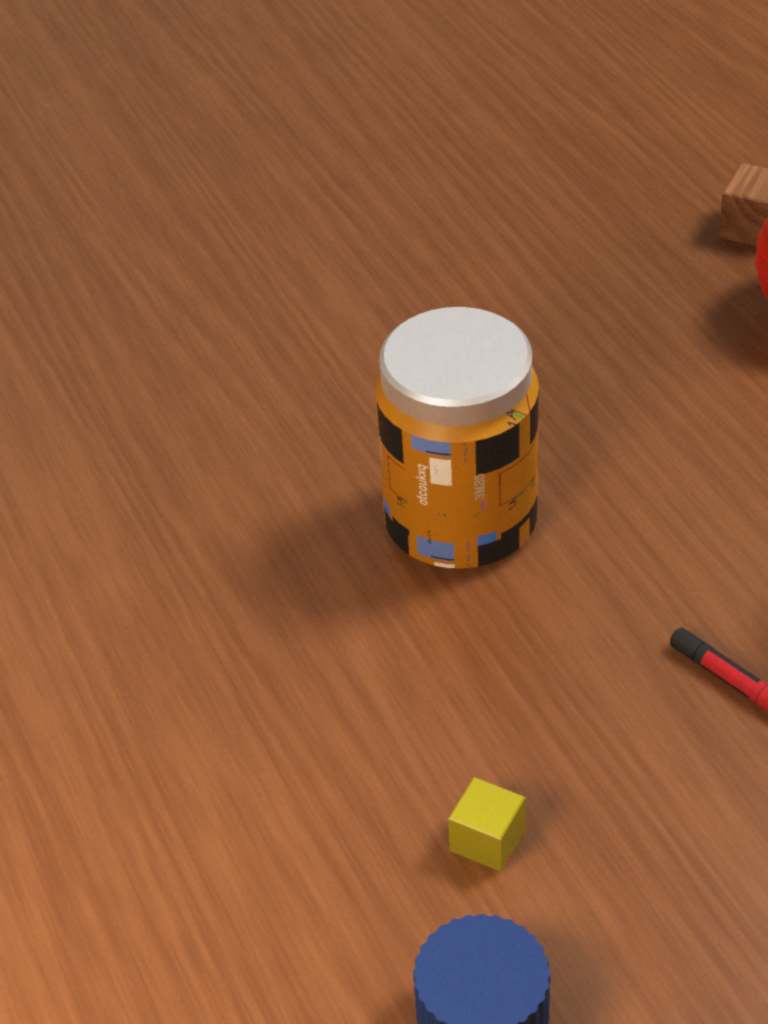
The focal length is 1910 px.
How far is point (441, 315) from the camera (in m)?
0.842
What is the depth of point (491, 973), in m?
0.689
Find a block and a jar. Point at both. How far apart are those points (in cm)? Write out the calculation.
Block: pixel (487, 824), depth ≈ 74.6 cm
Jar: pixel (458, 437), depth ≈ 81.2 cm
Difference across the image ≈ 15.4 cm
Depth difference = 81.2 - 74.6 = 6.6 cm
Total distance = sqrt(difference across the image^2 + depth difference^2) = sqrt(15.4^2 + 6.6^2) = 16.8 cm
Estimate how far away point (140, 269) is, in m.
1.048
